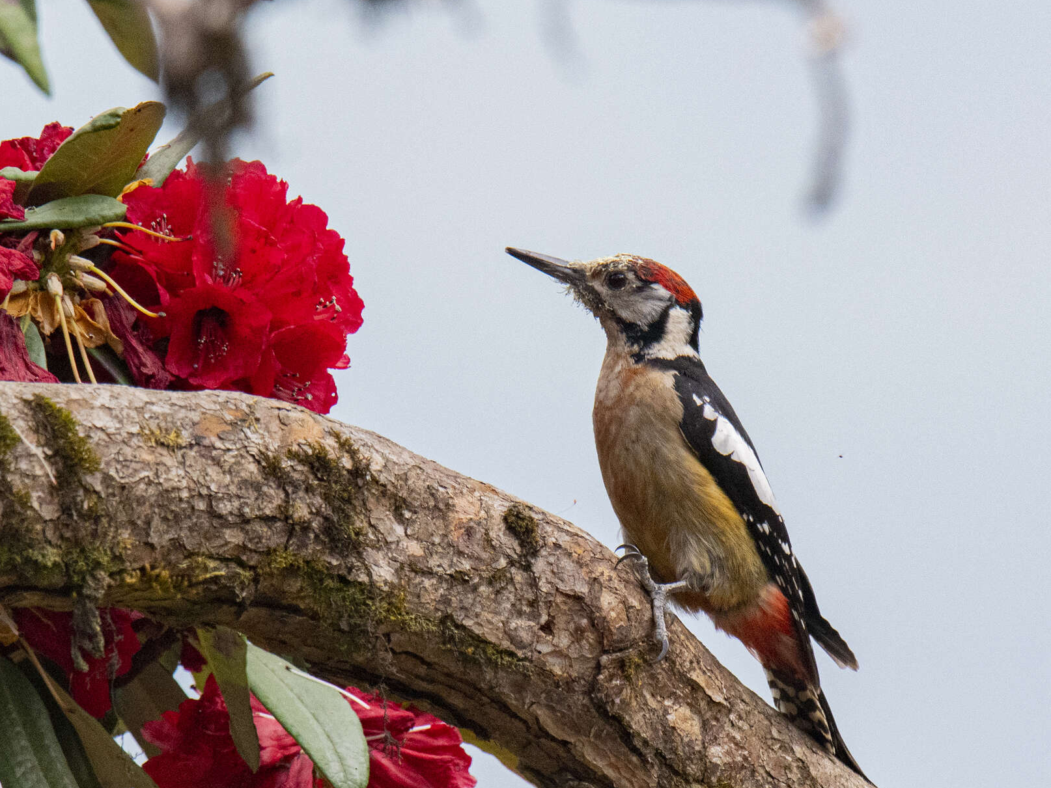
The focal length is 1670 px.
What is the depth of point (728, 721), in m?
0.480
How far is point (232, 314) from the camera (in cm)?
42.4
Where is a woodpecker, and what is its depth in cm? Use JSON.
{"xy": [695, 482], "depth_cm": 59.1}
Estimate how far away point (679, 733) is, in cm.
46.9
